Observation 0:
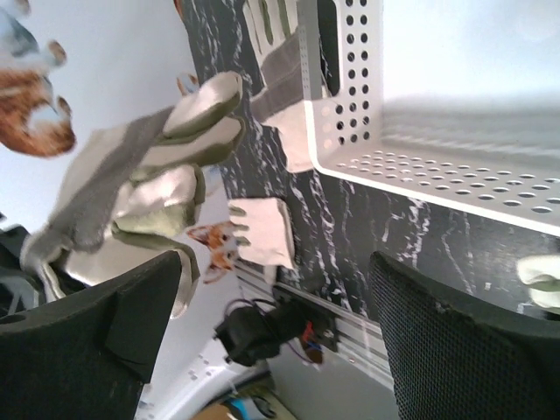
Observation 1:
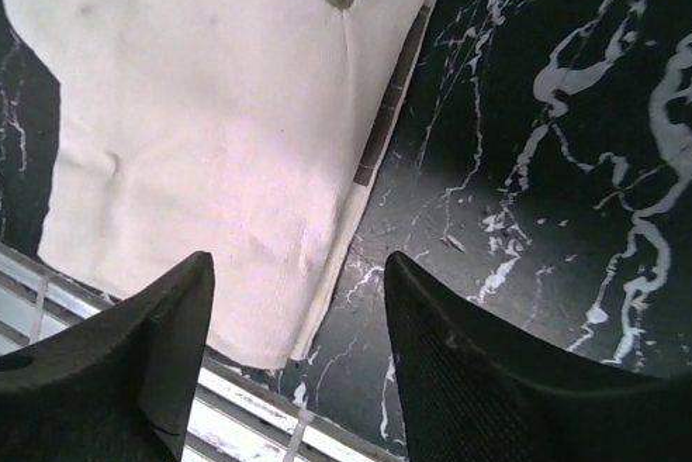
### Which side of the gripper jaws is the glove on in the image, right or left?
left

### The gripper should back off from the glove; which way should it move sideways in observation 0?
right

